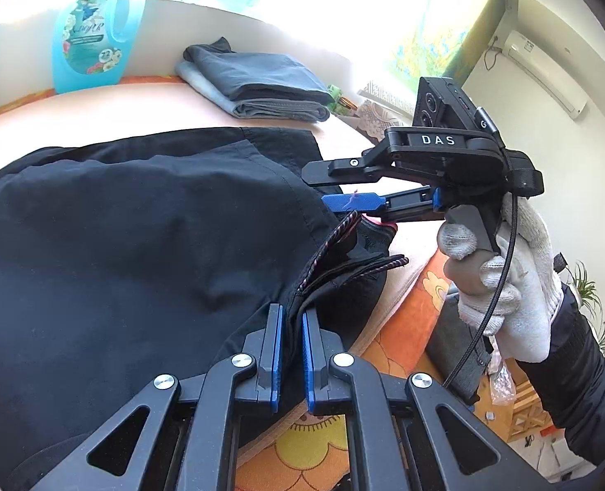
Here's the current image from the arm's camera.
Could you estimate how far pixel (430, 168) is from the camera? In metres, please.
0.137 m
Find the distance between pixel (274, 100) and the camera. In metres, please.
0.361 m
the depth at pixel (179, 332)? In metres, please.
0.114 m
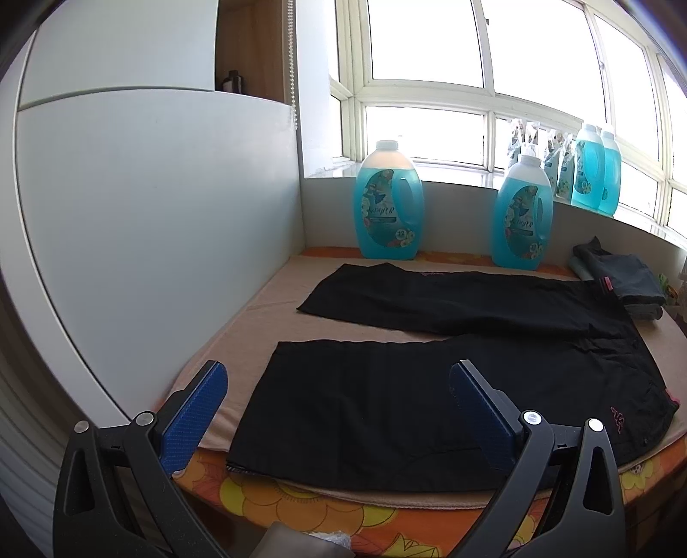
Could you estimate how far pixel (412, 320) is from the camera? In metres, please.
0.385 m
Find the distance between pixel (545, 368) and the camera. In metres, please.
0.260 m
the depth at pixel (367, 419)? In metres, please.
0.244 m
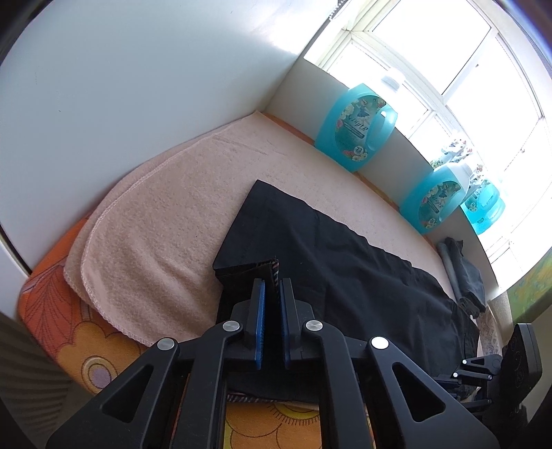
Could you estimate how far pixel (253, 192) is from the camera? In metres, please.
0.231 m
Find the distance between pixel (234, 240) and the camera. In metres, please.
0.173 m
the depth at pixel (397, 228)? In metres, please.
0.449 m
